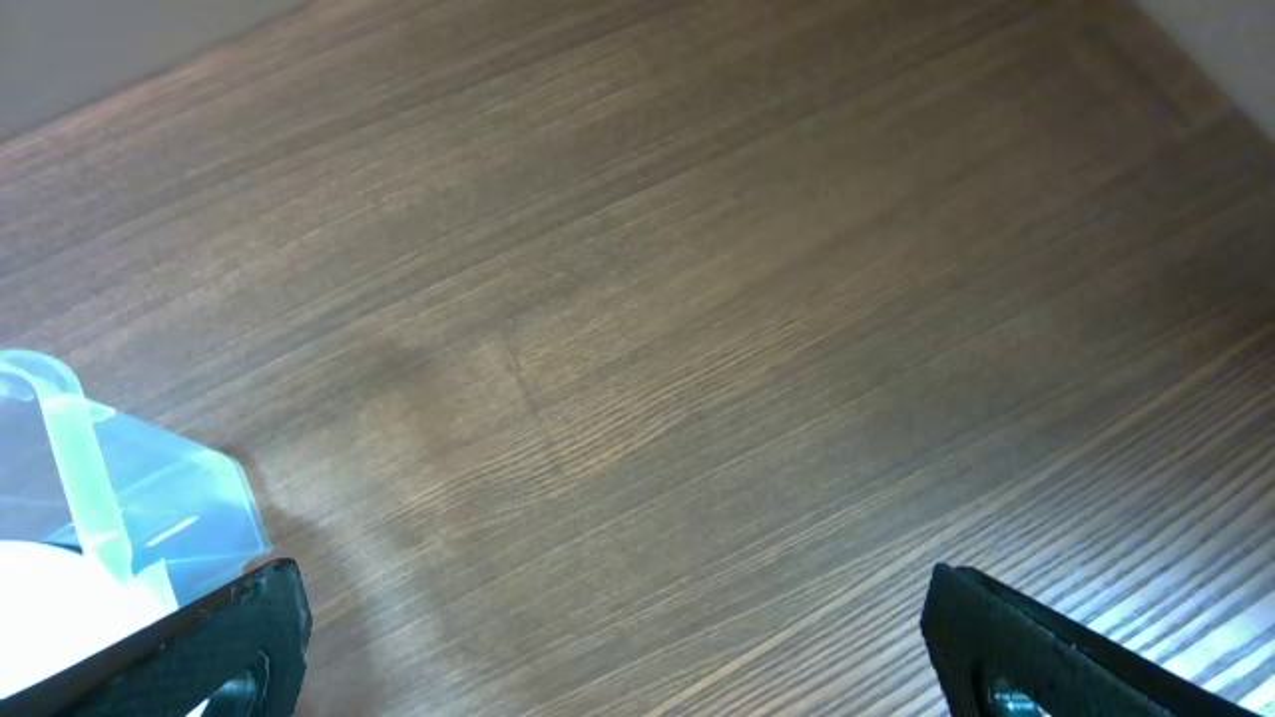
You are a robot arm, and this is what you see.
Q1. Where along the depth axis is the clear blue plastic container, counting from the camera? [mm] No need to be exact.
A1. 291 millimetres

